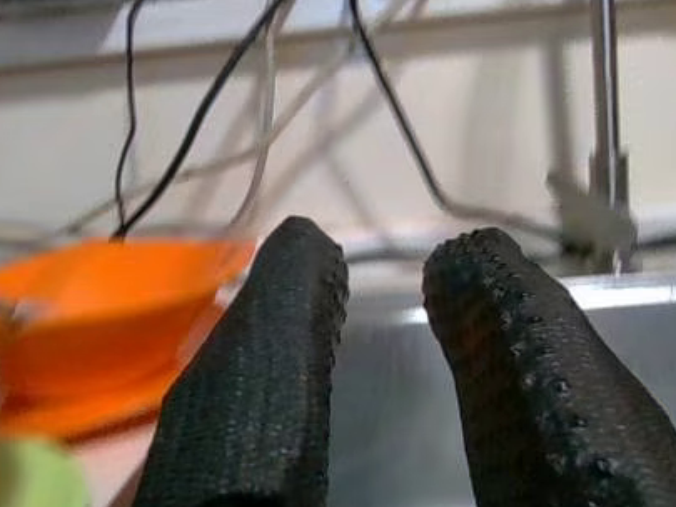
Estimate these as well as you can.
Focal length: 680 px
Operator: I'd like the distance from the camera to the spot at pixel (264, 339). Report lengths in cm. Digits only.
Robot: 7.0
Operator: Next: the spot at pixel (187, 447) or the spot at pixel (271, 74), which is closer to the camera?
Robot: spot at pixel (187, 447)
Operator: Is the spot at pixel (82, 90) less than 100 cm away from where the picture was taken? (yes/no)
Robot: yes
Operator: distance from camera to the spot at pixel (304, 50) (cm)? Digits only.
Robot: 53.5
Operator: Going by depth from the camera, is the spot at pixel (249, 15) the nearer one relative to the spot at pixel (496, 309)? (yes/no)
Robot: no
